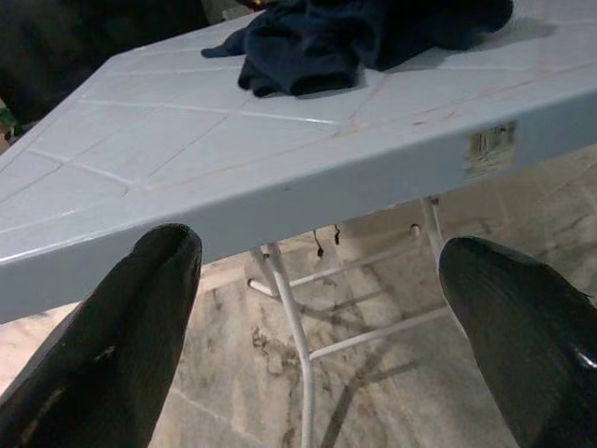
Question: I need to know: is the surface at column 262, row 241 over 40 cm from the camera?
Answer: No.

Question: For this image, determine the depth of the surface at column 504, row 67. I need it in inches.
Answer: Approximately 10.7 in.

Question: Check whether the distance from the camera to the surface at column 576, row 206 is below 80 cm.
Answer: No.

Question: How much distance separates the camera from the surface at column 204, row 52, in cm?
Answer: Approximately 53.3 cm.

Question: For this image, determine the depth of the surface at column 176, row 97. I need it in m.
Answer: Approximately 0.394 m.

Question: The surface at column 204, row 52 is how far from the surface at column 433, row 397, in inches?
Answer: Approximately 31.0 in.

